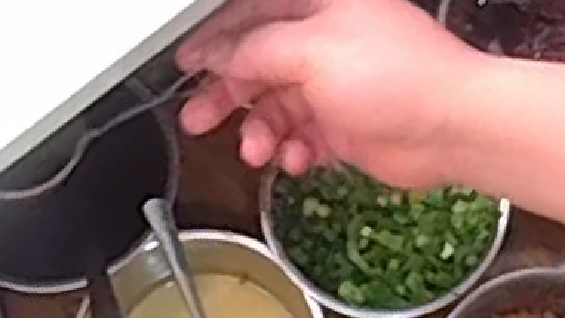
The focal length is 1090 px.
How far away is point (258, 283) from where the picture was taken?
0.636 m

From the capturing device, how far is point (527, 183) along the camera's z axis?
0.464m

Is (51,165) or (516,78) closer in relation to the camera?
(516,78)

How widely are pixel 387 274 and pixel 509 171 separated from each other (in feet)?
0.547

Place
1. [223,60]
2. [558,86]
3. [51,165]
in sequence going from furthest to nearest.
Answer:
[51,165]
[223,60]
[558,86]

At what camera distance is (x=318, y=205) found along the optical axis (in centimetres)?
63.1

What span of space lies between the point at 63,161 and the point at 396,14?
207 mm

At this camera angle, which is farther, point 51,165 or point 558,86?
point 51,165

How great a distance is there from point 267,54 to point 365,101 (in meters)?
0.051

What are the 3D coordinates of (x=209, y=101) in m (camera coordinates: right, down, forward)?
(-0.035, -0.027, 0.528)

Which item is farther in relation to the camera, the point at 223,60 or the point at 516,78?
the point at 223,60

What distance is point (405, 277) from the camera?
2.008ft

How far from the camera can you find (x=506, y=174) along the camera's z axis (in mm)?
466

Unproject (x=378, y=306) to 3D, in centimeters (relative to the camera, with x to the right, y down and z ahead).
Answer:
(5.2, 8.0, 58.2)

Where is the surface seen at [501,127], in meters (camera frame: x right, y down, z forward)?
(0.093, -0.013, 0.454)

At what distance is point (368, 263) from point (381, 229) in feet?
0.069

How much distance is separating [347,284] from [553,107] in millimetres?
197

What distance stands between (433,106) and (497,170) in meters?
0.040

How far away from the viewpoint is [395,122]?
1.538 ft

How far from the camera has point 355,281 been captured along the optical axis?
605 mm

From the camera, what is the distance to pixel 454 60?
1.506ft

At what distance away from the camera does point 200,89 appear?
52.8 cm

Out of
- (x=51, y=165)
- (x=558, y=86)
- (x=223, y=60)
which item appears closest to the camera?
(x=558, y=86)
